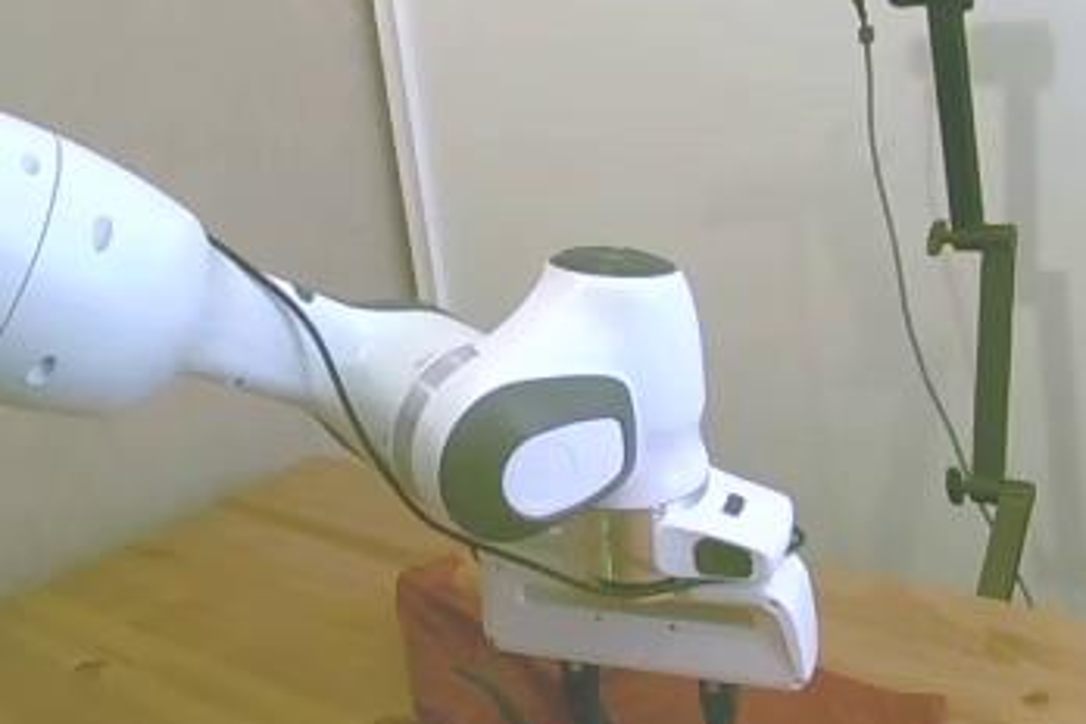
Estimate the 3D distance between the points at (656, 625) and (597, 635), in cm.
3.9
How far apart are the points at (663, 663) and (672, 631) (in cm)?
2.3
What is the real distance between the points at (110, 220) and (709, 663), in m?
0.426
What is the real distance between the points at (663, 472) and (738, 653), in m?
0.122
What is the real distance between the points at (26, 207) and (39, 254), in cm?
1.9
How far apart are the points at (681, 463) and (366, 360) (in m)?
0.179
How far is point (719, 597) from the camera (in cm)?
69.2
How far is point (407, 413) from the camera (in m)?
0.627
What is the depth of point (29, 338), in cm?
46.2
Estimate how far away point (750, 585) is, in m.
0.671
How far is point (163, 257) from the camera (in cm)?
48.7
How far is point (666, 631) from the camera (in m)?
0.713
